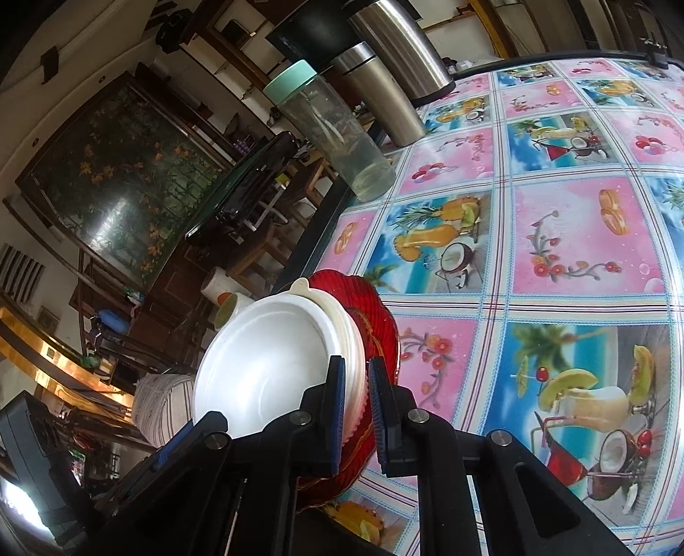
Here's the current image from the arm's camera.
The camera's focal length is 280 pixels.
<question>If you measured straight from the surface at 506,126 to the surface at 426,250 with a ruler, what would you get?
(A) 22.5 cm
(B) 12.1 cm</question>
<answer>A</answer>
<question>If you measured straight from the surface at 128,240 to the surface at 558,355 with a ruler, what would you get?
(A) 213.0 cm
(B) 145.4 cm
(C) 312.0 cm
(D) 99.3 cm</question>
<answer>C</answer>
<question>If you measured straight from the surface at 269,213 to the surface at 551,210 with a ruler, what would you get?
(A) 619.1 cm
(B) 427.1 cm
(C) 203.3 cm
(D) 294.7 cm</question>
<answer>C</answer>
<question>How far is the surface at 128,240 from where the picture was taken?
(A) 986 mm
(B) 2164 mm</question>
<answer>B</answer>
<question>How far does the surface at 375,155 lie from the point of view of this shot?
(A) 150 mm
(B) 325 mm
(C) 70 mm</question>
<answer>B</answer>
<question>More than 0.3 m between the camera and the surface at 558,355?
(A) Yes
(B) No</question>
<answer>B</answer>
